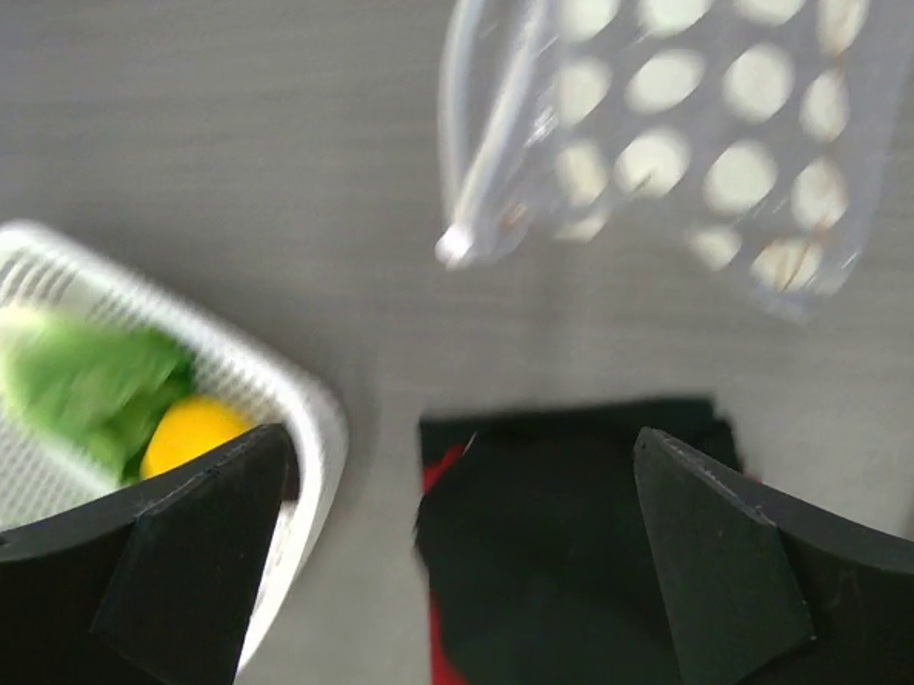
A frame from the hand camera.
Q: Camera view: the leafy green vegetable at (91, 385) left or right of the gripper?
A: Left
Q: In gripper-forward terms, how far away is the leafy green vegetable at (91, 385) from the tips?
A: 18 centimetres
